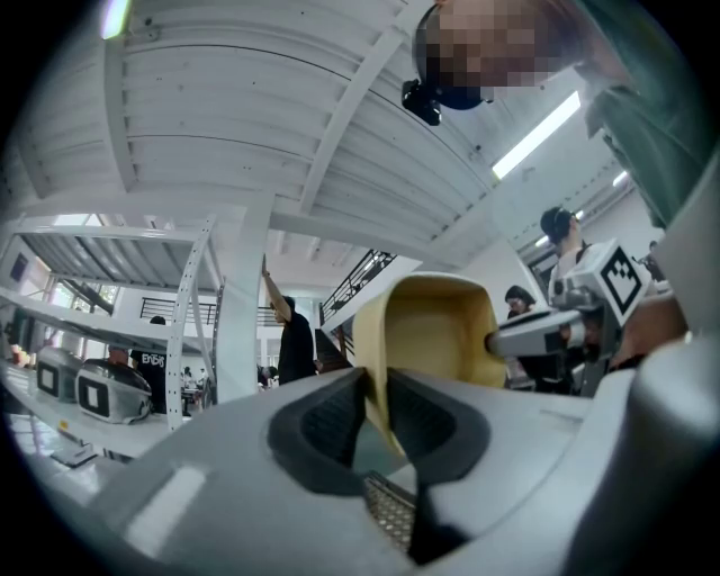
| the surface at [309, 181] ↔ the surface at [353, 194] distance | 47 cm |
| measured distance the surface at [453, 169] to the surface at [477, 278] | 211 cm |
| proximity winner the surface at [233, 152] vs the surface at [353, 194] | the surface at [233, 152] |
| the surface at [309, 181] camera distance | 125 cm |
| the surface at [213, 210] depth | 115 cm |
